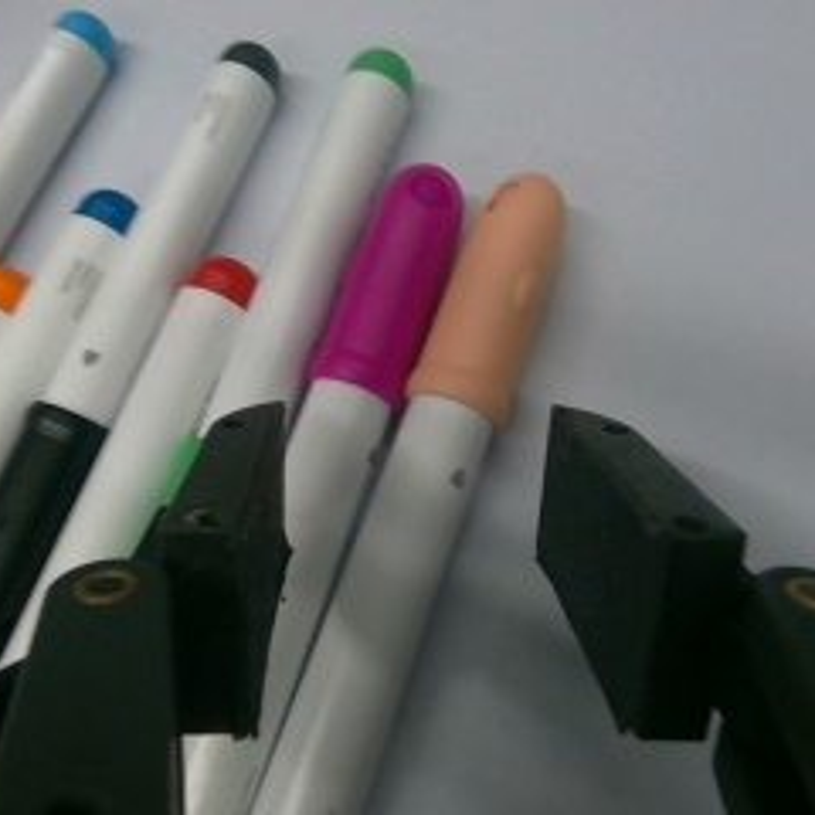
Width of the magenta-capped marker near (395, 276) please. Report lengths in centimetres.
about 1.7 cm
